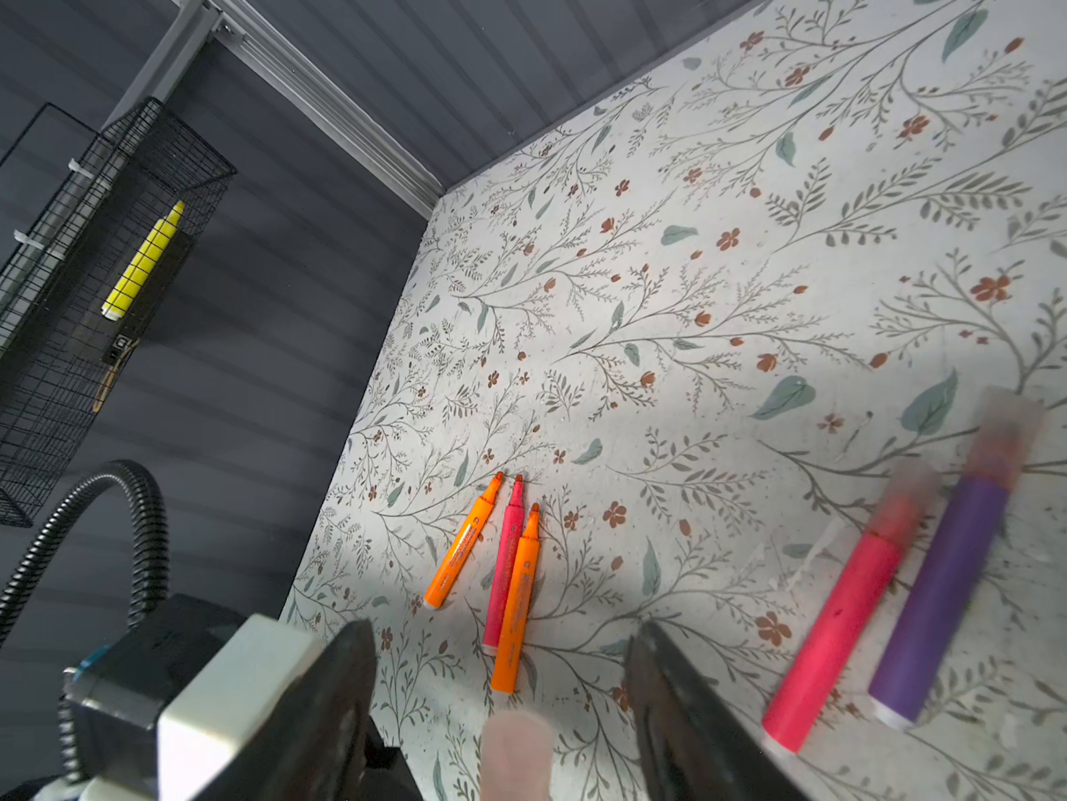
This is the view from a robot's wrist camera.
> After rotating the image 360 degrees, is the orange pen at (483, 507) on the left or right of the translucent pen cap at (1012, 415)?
Left
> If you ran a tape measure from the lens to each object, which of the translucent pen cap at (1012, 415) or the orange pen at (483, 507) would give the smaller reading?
The translucent pen cap
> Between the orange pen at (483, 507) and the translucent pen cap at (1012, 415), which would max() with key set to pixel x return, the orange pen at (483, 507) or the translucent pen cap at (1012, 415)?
The translucent pen cap
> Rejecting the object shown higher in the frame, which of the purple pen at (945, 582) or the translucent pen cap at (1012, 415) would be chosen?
The purple pen
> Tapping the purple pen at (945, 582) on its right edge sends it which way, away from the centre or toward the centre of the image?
Toward the centre
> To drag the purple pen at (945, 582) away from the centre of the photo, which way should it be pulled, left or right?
Right
